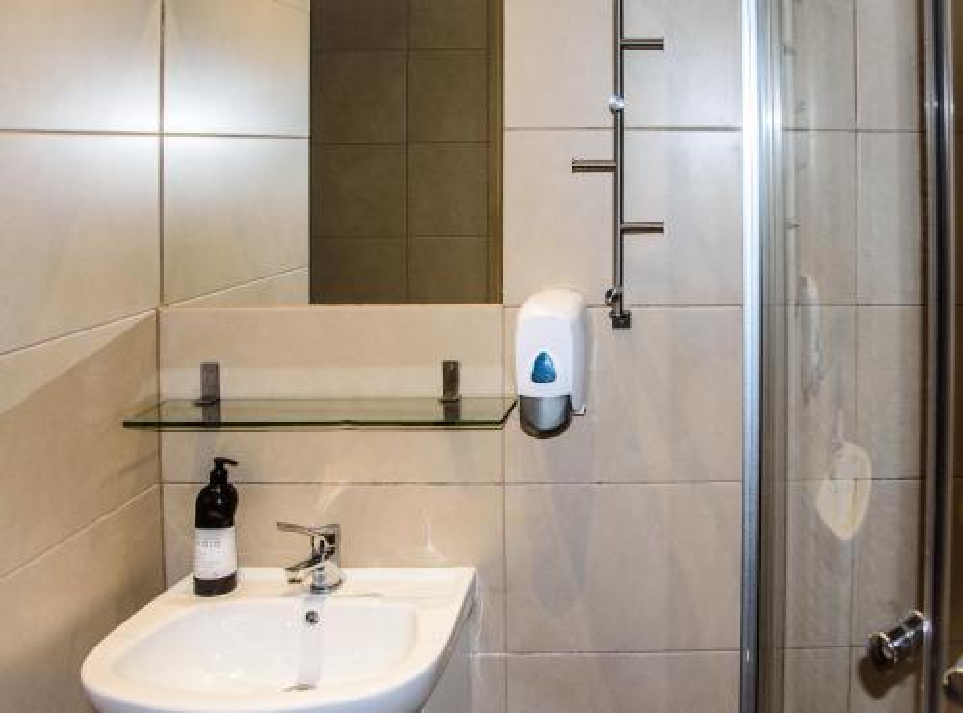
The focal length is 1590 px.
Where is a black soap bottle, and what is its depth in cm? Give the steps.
Position in the image: (216, 534)
Edge pixels: (212, 596), (220, 457)
Span in the image = √((220 - 212)² + (596 - 457)²) = 139 px
Actual span ≈ 22.8 cm
Distance from the camera = focal length × actual span / span in the image = 1590 × 22.8 / 139 = 260.8 cm
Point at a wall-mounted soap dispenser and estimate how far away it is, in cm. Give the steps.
Position in the image: (551, 361)
Edge pixels: (546, 436), (555, 290)
Span in the image = √((555 - 546)² + (436 - 290)²) = 146 px
Actual span ≈ 22.3 cm
Distance from the camera = focal length × actual span / span in the image = 1590 × 22.3 / 146 = 242.9 cm
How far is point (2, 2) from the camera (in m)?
2.21
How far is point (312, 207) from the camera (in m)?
2.72
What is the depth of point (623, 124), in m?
2.65
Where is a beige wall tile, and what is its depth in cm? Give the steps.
Position in the image: (364, 534)
Edge pixels: (164, 511), (499, 550)
Span in the image = √((499 - 164)² + (550 - 511)²) = 337 px
Actual span ≈ 57.5 cm
Distance from the camera = focal length × actual span / span in the image = 1590 × 57.5 / 337 = 271.3 cm
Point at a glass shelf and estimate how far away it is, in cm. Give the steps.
Position in the image: (324, 413)
Edge pixels: (124, 424), (513, 405)
Span in the image = √((513 - 124)² + (424 - 405)²) = 389 px
Actual span ≈ 64.0 cm
Distance from the camera = focal length × actual span / span in the image = 1590 × 64.0 / 389 = 261.6 cm
